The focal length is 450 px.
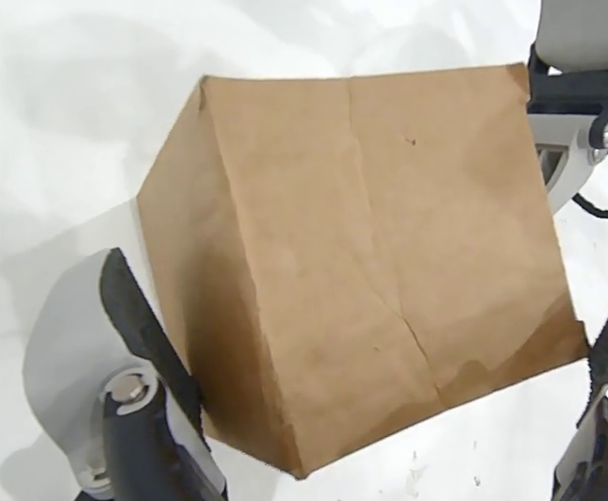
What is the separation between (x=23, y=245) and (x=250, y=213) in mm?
89

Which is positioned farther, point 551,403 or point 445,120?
point 551,403

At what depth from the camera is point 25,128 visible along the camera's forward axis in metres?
0.15

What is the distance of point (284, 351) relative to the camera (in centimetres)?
8.8

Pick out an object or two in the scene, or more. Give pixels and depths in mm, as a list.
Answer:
- carton (365, 255): 95 mm

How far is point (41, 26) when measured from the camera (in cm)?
16.0

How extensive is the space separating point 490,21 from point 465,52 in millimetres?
63

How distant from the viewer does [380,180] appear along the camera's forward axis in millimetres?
99

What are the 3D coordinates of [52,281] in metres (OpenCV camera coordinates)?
(-0.074, 0.009, 0.146)

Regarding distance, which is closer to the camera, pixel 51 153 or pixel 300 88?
pixel 300 88

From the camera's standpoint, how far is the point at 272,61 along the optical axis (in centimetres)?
21.0

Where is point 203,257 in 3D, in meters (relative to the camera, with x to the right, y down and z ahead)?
(-0.023, 0.002, 0.109)

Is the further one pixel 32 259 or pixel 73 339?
pixel 32 259

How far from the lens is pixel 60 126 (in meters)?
0.16

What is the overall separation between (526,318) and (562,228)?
0.928 feet

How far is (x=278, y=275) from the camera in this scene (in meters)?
0.09

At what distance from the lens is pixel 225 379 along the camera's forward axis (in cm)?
10.6

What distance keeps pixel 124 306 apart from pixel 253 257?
0.03 m
